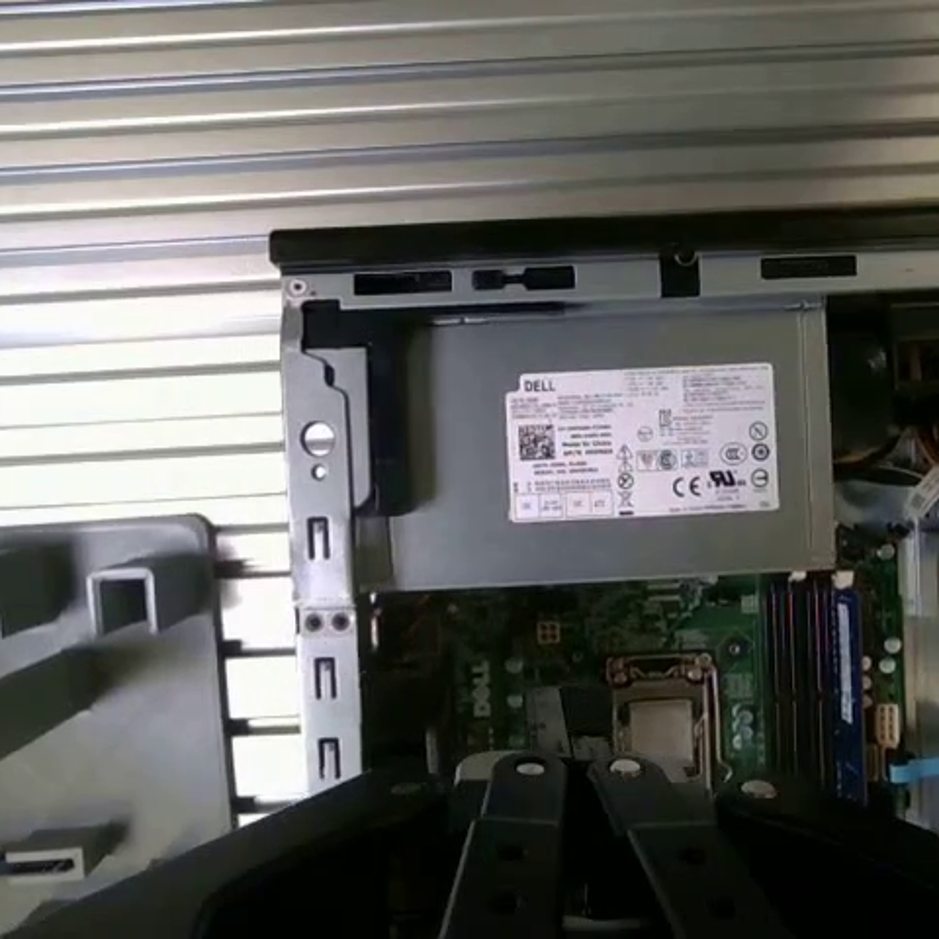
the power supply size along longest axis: 12.1 centimetres
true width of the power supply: 7.9 centimetres
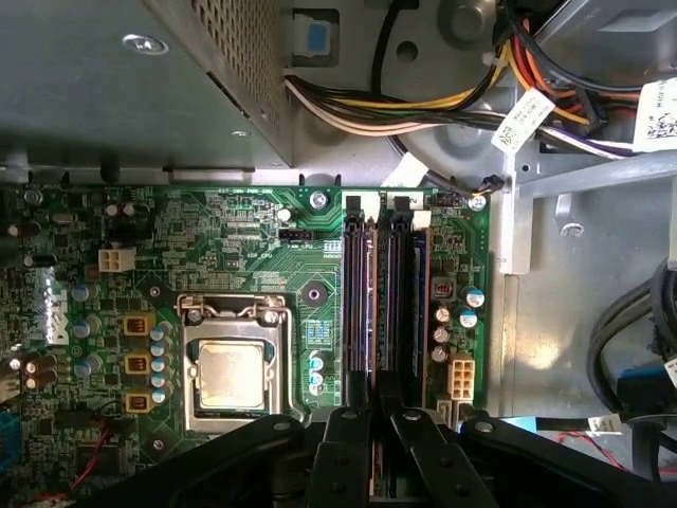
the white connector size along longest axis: 2.1 centimetres
